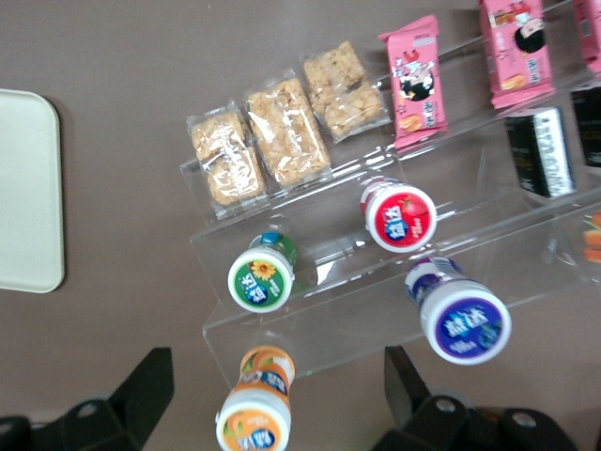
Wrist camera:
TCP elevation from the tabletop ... 319mm
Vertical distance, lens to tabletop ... 460mm
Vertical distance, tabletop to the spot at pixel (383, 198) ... 170mm
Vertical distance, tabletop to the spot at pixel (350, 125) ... 57mm
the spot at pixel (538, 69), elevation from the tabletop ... 66mm
